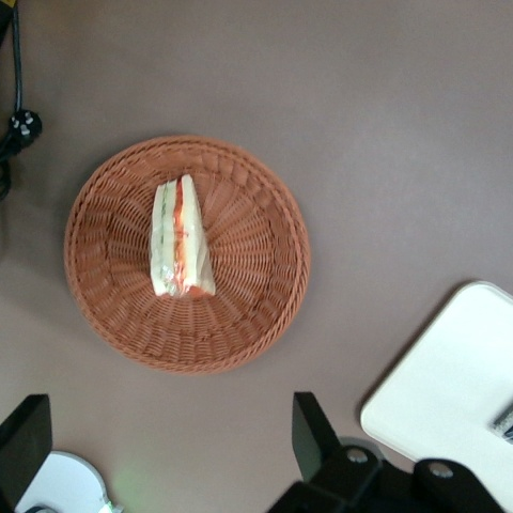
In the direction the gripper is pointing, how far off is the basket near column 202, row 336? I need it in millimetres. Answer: 382 millimetres or so.
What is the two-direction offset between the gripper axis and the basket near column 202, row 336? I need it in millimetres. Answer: It's 16 millimetres to the left and 112 millimetres down in the gripper's frame.
